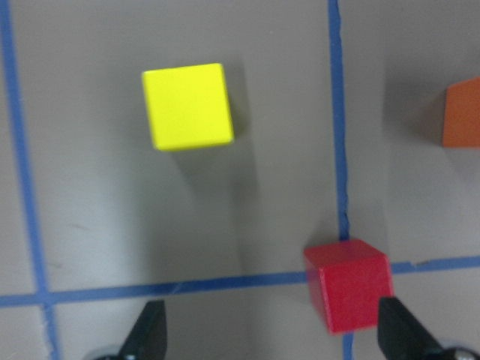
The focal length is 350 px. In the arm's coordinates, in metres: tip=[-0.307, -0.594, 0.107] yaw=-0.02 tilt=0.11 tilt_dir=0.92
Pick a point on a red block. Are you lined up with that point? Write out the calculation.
Red block: at (349, 274)
Going straight down, the gripper lands at: (249, 250)
Offset right in the image ≈ 0.062 m
Offset up in the image ≈ -0.008 m
Image right, in the arm's axes = (cos(yaw), sin(yaw)) = (cos(-0.02), sin(-0.02)) = (1.000, -0.020)
Image up, in the arm's axes = (-sin(yaw), cos(yaw)) = (0.020, 1.000)
Move = offset right × image right + offset up × image up = 0.062 × (1.000, -0.020) + (-0.008) × (0.020, 1.000) = (0.062, -0.009) m
Target = tip + move = (-0.307, -0.594) + (0.062, -0.009) = (-0.245, -0.603) m
Distance to move = √(0.062² + (-0.009)²) = 0.063 m
Lined up (within 0.02 m)? 0.063 ≥ 0.02, so no
